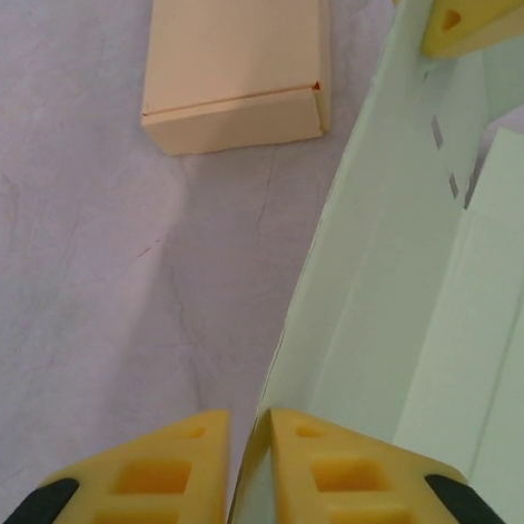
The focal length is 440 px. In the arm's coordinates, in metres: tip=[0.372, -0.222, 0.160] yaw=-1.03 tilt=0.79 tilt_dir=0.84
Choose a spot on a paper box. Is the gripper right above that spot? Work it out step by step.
Paper box: pixel (446, 337)
Going straight down, the gripper lands at: (250, 432)
Gap right in the image ≈ 0.058 m
Gap up in the image ≈ 0.034 m
Image right, in the arm's axes = (cos(yaw), sin(yaw)) = (cos(-1.03), sin(-1.03)) = (0.515, -0.857)
Image up, in the arm's axes = (-sin(yaw), cos(yaw)) = (0.857, 0.515)
Move = gap right · image right + gap up · image up = 0.058 · (0.515, -0.857) + 0.034 · (0.857, 0.515) = (0.059, -0.032) m
New position = tip + move = (0.372, -0.222) + (0.059, -0.032) = (0.431, -0.254) m
Distance to move = √(0.059² + (-0.032)²) = 0.067 m
Lined up (within 0.02 m)? 0.067 ≥ 0.02, so no
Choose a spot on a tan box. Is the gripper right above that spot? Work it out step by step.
Tan box: pixel (238, 66)
Going straight down, the gripper lands at: (250, 432)
Gap right in the image ≈ -0.033 m
Gap up in the image ≈ 0.181 m
Image right, in the arm's axes = (cos(yaw), sin(yaw)) = (cos(-1.03), sin(-1.03)) = (0.515, -0.857)
Image up, in the arm's axes = (-sin(yaw), cos(yaw)) = (0.857, 0.515)
Move = gap right · image right + gap up · image up = -0.033 · (0.515, -0.857) + 0.181 · (0.857, 0.515) = (0.138, 0.121) m
New position = tip + move = (0.372, -0.222) + (0.138, 0.121) = (0.510, -0.101) m
Distance to move = √(0.138² + 0.121²) = 0.184 m
Lined up (within 0.02 m)? 0.184 ≥ 0.02, so no
